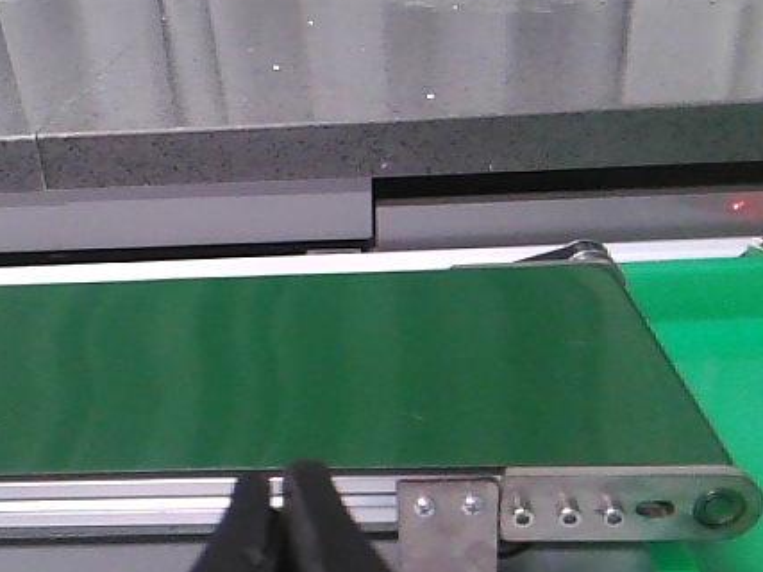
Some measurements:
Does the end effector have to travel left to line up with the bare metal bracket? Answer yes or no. No.
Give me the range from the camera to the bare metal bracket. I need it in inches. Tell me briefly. Roughly 11.7 inches.
